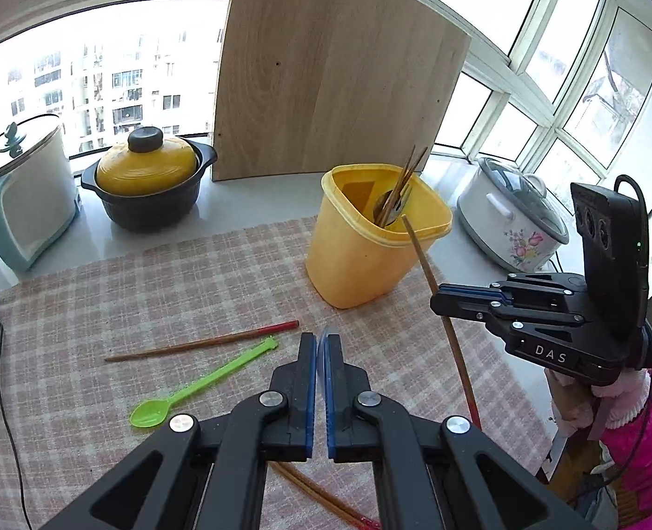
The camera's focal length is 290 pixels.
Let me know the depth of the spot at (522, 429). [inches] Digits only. 11.8
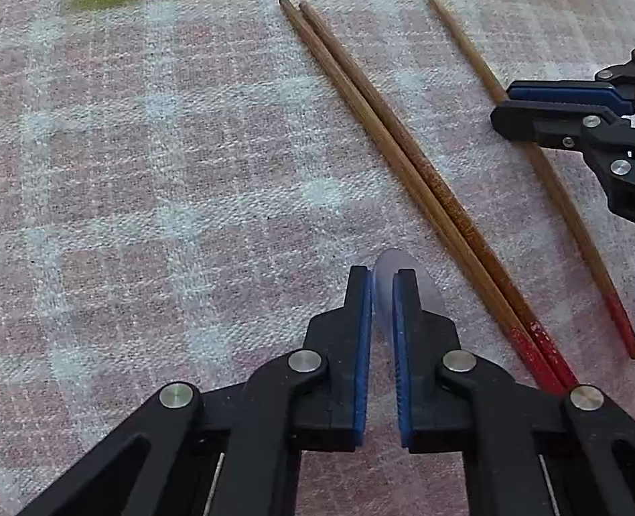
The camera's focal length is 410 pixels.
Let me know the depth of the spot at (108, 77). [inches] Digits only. 4.9
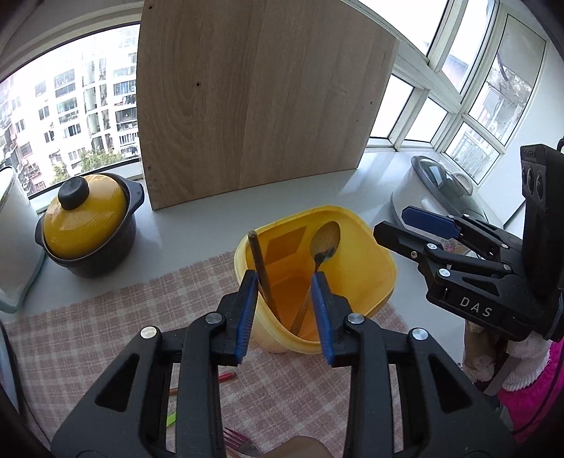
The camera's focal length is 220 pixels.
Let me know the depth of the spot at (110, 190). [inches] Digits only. 9.0
